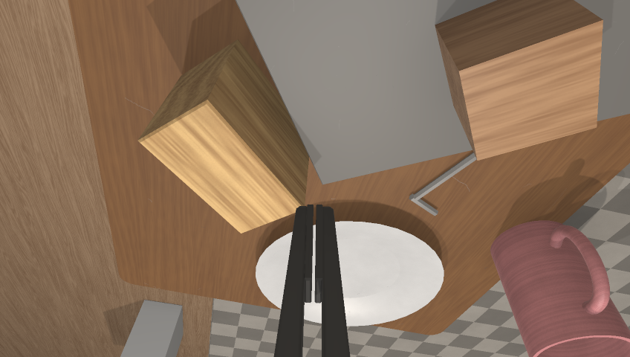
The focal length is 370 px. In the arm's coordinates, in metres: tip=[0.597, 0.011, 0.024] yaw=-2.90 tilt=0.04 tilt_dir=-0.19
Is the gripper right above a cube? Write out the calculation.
Cube: pixel (522, 72)
Going straight down, the gripper lands at: (325, 48)
Error right in the image ≈ 0.082 m
Error up in the image ≈ 0.014 m (measured in the arm's xy plane; from this camera angle, the point appears below the landing spot)
Image right, in the arm's axes = (cos(yaw), sin(yaw)) = (cos(-2.90), sin(-2.90)) = (-0.971, -0.239)
Image up, in the arm's axes = (-sin(yaw), cos(yaw)) = (0.239, -0.971)
Move = error right × image right + error up × image up = 0.082 × (-0.971, -0.239) + 0.014 × (0.239, -0.971) = (-0.076, -0.033) m
New position = tip + move = (0.597, 0.011) + (-0.076, -0.033) = (0.521, -0.022) m
Length of the move = √((-0.076)² + (-0.033)²) = 0.083 m
Lined up (within 0.02 m)? 0.083 ≥ 0.02, so no
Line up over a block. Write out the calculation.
Block: pixel (232, 140)
Going straight down, the gripper lands at: (325, 48)
Error right in the image ≈ -0.048 m
Error up in the image ≈ -0.038 m
Image right, in the arm's axes = (cos(yaw), sin(yaw)) = (cos(-2.90), sin(-2.90)) = (-0.971, -0.239)
Image up, in the arm's axes = (-sin(yaw), cos(yaw)) = (0.239, -0.971)
Move = error right × image right + error up × image up = -0.048 × (-0.971, -0.239) + (-0.038) × (0.239, -0.971) = (0.038, 0.048) m
New position = tip + move = (0.597, 0.011) + (0.038, 0.048) = (0.635, 0.059) m
Length of the move = √(0.038² + 0.048²) = 0.061 m
Already lined up (within 0.02 m)? 0.061 ≥ 0.02, so no
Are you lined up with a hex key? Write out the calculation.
Hex key: pixel (440, 181)
Going straight down, the gripper lands at: (325, 48)
Error right in the image ≈ 0.100 m
Error up in the image ≈ -0.129 m
Image right, in the arm's axes = (cos(yaw), sin(yaw)) = (cos(-2.90), sin(-2.90)) = (-0.971, -0.239)
Image up, in the arm's axes = (-sin(yaw), cos(yaw)) = (0.239, -0.971)
Move = error right × image right + error up × image up = 0.100 × (-0.971, -0.239) + (-0.129) × (0.239, -0.971) = (-0.128, 0.101) m
New position = tip + move = (0.597, 0.011) + (-0.128, 0.101) = (0.469, 0.112) m
Length of the move = √((-0.128)² + 0.101²) = 0.163 m
Lined up (within 0.02 m)? 0.163 ≥ 0.02, so no
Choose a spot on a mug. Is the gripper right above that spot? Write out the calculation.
Mug: pixel (559, 292)
Going straight down, the gripper lands at: (325, 48)
Error right in the image ≈ 0.193 m
Error up in the image ≈ -0.182 m
Image right, in the arm's axes = (cos(yaw), sin(yaw)) = (cos(-2.90), sin(-2.90)) = (-0.971, -0.239)
Image up, in the arm's axes = (-sin(yaw), cos(yaw)) = (0.239, -0.971)
Move = error right × image right + error up × image up = 0.193 × (-0.971, -0.239) + (-0.182) × (0.239, -0.971) = (-0.231, 0.131) m
New position = tip + move = (0.597, 0.011) + (-0.231, 0.131) = (0.366, 0.142) m
Length of the move = √((-0.231)² + 0.131²) = 0.266 m
Lined up (within 0.02 m)? 0.266 ≥ 0.02, so no
